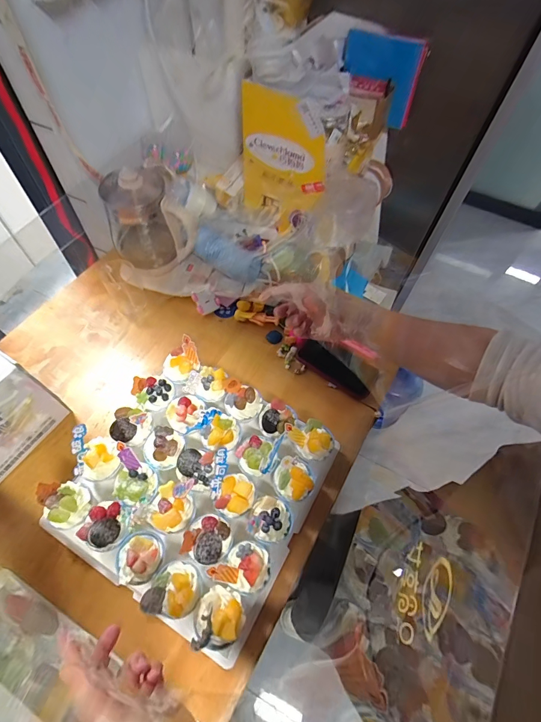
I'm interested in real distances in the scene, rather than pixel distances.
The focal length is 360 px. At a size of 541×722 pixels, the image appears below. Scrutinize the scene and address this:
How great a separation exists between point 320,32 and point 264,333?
0.68 metres

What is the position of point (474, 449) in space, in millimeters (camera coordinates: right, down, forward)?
(740, 319, 1290)

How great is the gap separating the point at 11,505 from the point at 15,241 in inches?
53.16

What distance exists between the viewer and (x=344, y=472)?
2.120ft

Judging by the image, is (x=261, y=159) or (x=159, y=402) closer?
(x=159, y=402)

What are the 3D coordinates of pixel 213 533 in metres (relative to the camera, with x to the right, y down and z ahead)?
(-0.082, 0.246, 0.508)

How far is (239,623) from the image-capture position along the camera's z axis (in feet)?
1.53

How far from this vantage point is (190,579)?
0.49 metres

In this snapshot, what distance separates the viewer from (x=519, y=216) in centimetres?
213.7

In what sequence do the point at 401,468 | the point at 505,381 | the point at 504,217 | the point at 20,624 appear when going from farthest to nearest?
the point at 504,217, the point at 401,468, the point at 20,624, the point at 505,381

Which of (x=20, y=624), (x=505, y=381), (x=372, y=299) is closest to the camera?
(x=505, y=381)

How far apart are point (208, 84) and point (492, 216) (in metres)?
2.01

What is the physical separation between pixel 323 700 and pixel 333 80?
155.8cm

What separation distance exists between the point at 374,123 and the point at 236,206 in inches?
16.60

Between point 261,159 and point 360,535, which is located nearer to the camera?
point 360,535

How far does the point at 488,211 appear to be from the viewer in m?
2.10

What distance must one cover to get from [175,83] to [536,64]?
825mm

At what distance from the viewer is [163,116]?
811mm

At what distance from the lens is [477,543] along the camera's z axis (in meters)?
0.61

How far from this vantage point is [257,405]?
62.5 centimetres

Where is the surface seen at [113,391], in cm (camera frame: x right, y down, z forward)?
(-31.2, 6.1, 70.7)

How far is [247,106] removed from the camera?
64.9cm

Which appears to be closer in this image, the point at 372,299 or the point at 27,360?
the point at 27,360
